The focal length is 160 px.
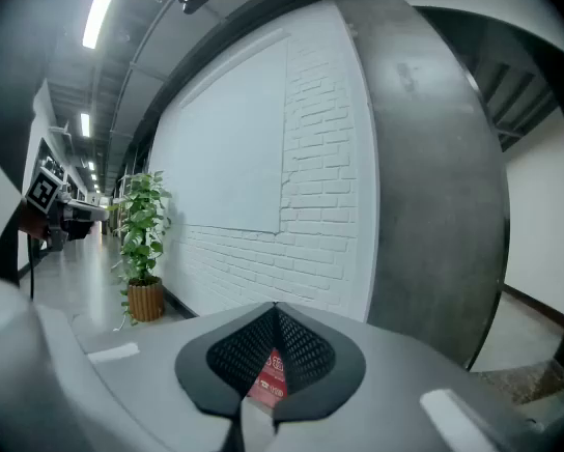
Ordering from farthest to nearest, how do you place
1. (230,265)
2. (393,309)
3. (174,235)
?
1. (174,235)
2. (230,265)
3. (393,309)

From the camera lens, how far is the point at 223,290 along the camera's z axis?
3.005 ft

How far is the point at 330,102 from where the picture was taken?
2.062 ft

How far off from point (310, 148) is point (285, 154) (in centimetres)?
12.9

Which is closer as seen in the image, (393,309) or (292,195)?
(393,309)

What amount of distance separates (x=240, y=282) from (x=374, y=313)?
69.0cm

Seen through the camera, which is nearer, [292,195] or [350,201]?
[350,201]

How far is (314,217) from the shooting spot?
65.3 centimetres

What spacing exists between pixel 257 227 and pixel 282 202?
0.613 feet

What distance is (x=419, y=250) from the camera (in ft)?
1.462

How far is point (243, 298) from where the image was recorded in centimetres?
82.7

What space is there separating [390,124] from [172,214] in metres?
1.768

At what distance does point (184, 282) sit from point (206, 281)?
384 millimetres

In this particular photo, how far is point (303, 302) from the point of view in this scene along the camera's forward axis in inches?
25.52

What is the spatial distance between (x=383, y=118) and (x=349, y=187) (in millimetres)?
330

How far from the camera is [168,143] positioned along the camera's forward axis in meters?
1.636

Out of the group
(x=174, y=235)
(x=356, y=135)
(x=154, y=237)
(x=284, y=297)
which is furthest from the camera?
(x=154, y=237)

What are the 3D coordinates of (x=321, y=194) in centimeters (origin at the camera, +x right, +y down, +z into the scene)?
(16.7, -13.3, 64.1)

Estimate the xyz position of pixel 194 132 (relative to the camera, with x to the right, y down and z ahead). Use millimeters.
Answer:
(-830, -904, 1261)

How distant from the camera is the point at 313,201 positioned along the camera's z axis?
25.92 inches

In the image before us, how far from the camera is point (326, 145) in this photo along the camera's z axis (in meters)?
0.638

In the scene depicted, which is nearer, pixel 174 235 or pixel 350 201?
pixel 350 201

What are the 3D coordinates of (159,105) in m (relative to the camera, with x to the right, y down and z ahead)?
(-2.271, -2.287, 2.051)
